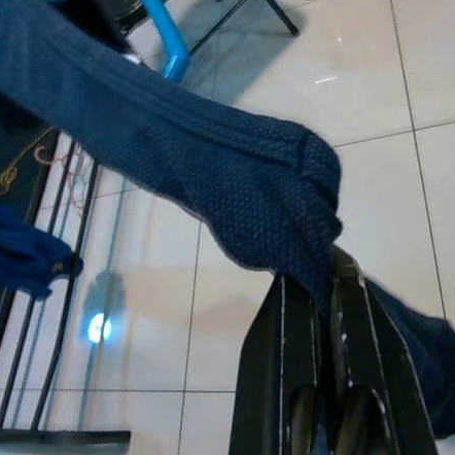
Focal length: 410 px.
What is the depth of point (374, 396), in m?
0.065
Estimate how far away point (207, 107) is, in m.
0.098
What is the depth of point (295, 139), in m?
0.089
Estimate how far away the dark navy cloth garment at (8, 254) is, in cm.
86.3
